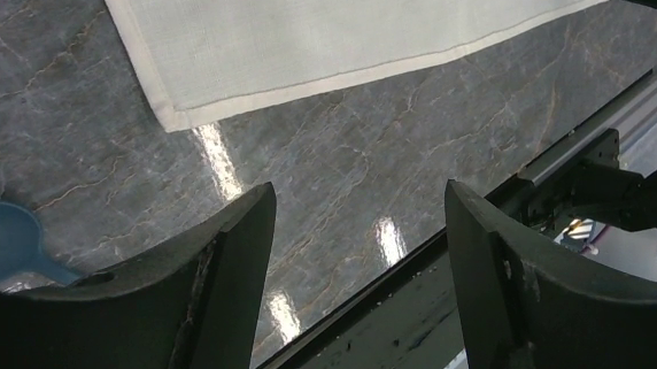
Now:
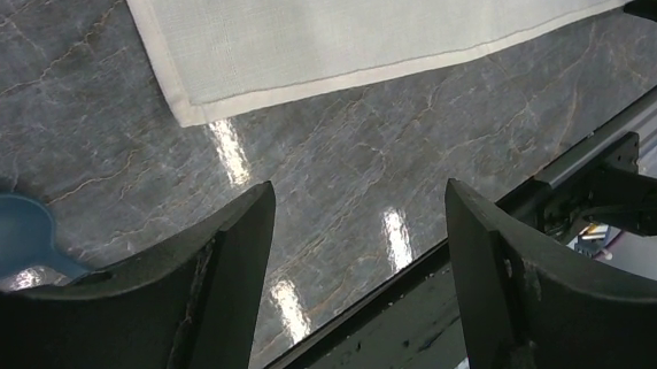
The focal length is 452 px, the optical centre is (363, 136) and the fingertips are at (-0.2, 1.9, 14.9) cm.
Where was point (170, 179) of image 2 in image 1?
[156, 184]
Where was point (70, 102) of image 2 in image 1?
[55, 111]
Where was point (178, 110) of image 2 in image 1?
[163, 116]
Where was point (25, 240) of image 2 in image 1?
[13, 247]
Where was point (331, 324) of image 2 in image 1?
[321, 325]
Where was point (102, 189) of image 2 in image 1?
[89, 195]
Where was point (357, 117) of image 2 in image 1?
[338, 120]
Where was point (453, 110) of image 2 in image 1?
[433, 111]
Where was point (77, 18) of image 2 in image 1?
[60, 30]
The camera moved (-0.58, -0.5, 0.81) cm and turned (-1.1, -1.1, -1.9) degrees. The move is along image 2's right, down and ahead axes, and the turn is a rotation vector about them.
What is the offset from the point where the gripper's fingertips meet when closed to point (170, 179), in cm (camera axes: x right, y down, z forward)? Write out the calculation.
Match in image 1: (156, 184)
Lens distortion: small
Without the rotation = (156, 184) rotated by (1.1, 1.1, 1.9) degrees = (165, 168)
Parallax in y = 168 - 179 = -11 px
Pixels from centre = 168 - 136 = 32 px
Depth = (focal length × move down - pixels from centre × move ahead) / parallax = (452 × (-0.5) - 32 × 0.81) / (-11) = (-226 - 25.92) / (-11) = -251.92 / (-11) = 22.9 cm
Right of the camera = (x - centre x) × depth / focal length = (170 - 363) × 22.9 / 452 = -9.8 cm
Down from the camera = (y - centre y) × depth / focal length = (179 - 136) × 22.9 / 452 = 2.2 cm
Offset = (right, down, depth) - fingertips = (-9.8, 2.2, 22.9) - (-0.2, 1.9, 14.9) = (-9.6, 0.3, 8.0) cm
Between the fingers? no
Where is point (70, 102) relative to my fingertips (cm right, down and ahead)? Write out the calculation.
Match in image 1: (55, 111)
Lens distortion: small
Without the rotation = (55, 111) rotated by (1.1, 1.1, 1.9) degrees = (68, 93)
Parallax in y = 93 - 102 = -9 px, too small to triangulate
Depth by eye ≈ 19.9 cm
Right of the camera ≈ -13.1 cm
Down from the camera ≈ -1.5 cm
Offset = (right, down, depth) - fingertips = (-13.1, -1.5, 19.9) - (-0.2, 1.9, 14.9) = (-12.9, -3.4, 5.0) cm
Between the fingers? no
